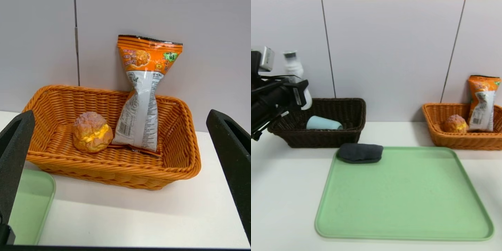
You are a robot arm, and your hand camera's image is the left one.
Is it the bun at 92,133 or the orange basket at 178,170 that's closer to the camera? the orange basket
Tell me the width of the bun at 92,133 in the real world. 7.5 centimeters
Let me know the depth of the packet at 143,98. 36.7 centimeters
